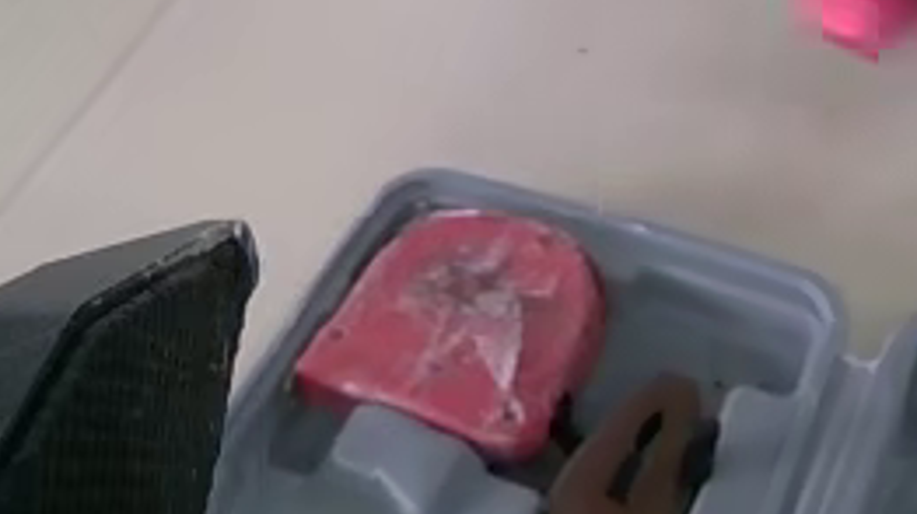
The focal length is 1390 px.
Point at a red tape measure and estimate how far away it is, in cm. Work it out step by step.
Position in the image: (456, 319)
Edges: (355, 284), (586, 365)
Span in pixels = sqrt((586 - 355)**2 + (365 - 284)**2) = 245 px
Actual span ~ 5.8 cm
Depth = focal length * actual span / span in pixels = 1390 * 5.8 / 245 = 32.9 cm
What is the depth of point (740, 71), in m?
0.384
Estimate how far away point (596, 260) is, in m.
0.326
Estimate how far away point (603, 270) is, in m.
0.324
